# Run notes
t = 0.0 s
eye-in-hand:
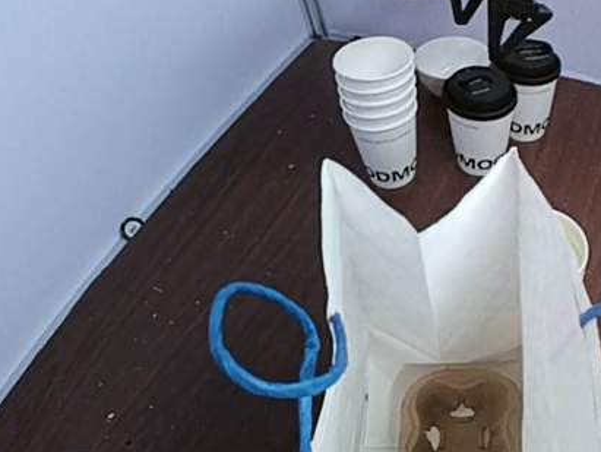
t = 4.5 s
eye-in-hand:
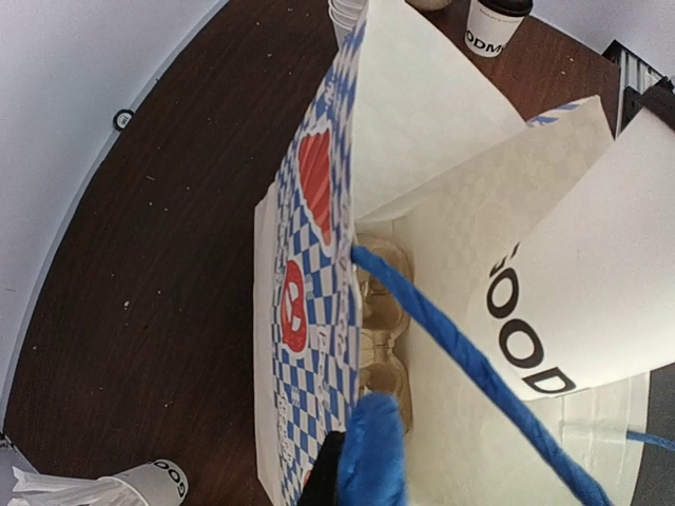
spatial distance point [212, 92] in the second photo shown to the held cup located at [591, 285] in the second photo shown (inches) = 20.8
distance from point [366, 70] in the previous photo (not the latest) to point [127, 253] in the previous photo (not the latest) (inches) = 16.3
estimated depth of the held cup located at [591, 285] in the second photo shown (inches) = 3.4
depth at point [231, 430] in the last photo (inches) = 14.8
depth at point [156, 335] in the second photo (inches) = 15.6
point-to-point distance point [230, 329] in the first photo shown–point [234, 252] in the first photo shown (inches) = 4.4
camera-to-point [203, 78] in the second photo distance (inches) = 18.3
